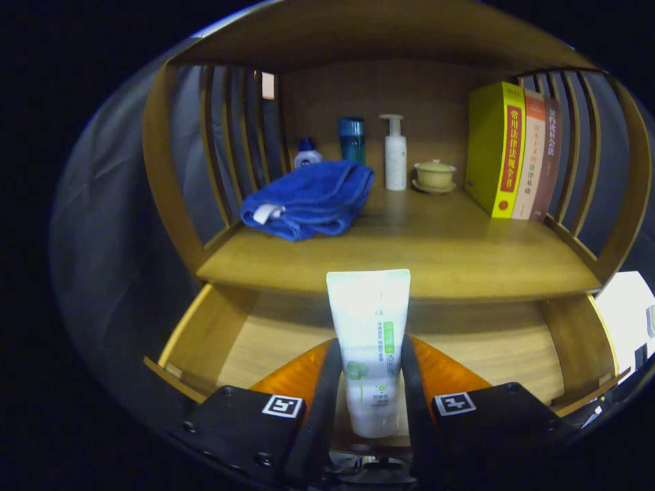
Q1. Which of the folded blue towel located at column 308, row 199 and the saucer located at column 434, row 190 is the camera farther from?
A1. the saucer

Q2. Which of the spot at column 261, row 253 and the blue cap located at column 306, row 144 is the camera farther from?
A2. the blue cap located at column 306, row 144

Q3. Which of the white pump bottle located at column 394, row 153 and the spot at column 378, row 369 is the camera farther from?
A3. the white pump bottle located at column 394, row 153

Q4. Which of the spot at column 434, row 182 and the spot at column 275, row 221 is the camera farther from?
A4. the spot at column 434, row 182

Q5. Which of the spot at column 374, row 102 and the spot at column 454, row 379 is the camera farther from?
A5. the spot at column 374, row 102

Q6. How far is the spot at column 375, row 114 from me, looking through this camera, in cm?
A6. 47.3 centimetres

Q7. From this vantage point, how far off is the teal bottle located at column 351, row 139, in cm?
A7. 48.4 centimetres

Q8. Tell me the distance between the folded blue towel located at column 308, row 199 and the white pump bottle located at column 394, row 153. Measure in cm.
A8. 27.1 centimetres

